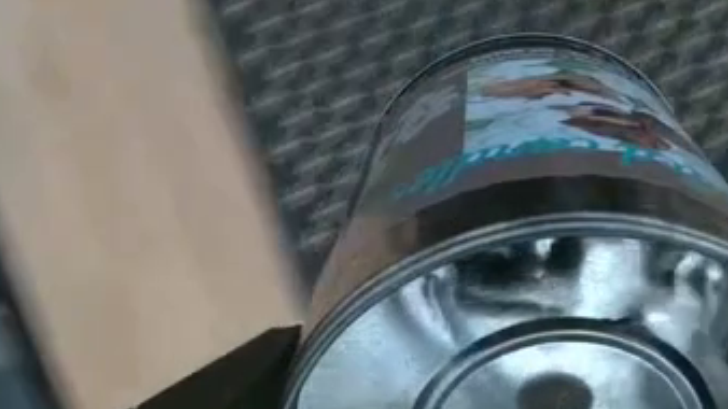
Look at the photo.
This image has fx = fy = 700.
Of the pair the spot at pixel [707, 382] and the spot at pixel [35, 188], the one farther out is the spot at pixel [35, 188].
The range from the camera to the shiny silver candle holder at [571, 386] is 3.2 inches.
Looking at the spot at pixel [472, 31] and the spot at pixel [67, 145], the camera sits closer to the spot at pixel [472, 31].
The depth of the spot at pixel [87, 59] minus the depth of the spot at pixel [550, 328] comes out to 12.8 inches.
The spot at pixel [591, 272] has a depth from the camera of 3.1 inches.
As the crow flies, the shiny silver candle holder at [571, 386] to the spot at pixel [707, 382] is 0.7 inches.
